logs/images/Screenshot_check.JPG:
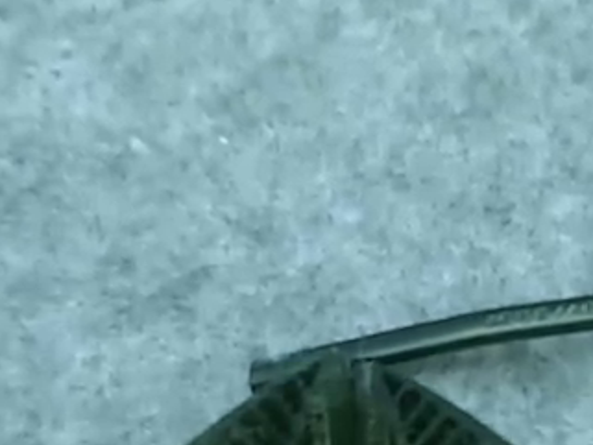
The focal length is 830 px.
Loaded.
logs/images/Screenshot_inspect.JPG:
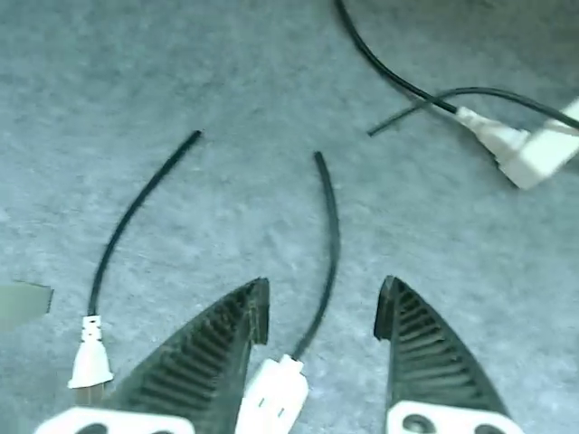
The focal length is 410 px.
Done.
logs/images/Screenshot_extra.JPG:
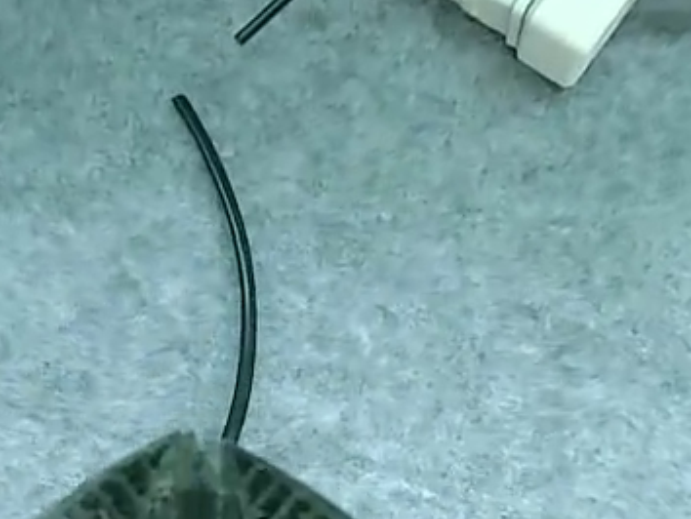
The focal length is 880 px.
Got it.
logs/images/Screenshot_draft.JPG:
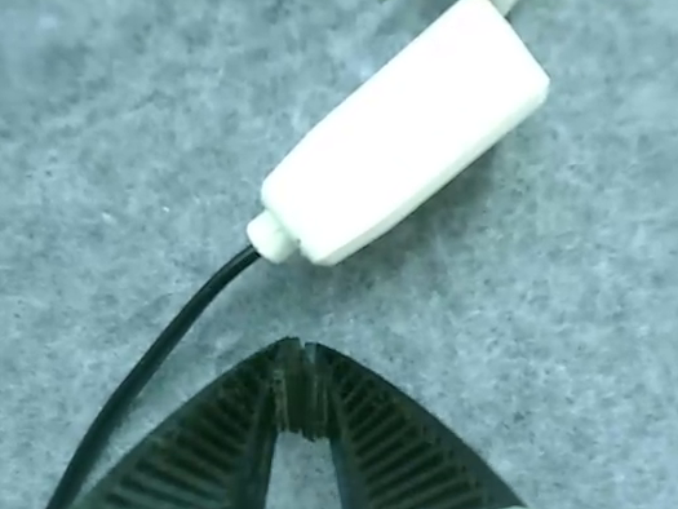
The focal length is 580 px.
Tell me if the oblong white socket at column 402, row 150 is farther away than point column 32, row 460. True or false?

False.

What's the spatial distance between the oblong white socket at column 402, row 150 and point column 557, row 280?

~5.0 centimeters.

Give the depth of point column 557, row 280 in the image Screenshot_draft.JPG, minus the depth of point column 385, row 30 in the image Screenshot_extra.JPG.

-16.1 centimeters.

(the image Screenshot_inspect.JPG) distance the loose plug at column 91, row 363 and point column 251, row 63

~20.1 centimeters.

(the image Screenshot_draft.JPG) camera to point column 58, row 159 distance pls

~12.6 centimeters.

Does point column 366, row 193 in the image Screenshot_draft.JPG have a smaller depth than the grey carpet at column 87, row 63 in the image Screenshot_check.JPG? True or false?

True.

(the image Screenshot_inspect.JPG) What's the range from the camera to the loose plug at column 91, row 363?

~23.5 centimeters.

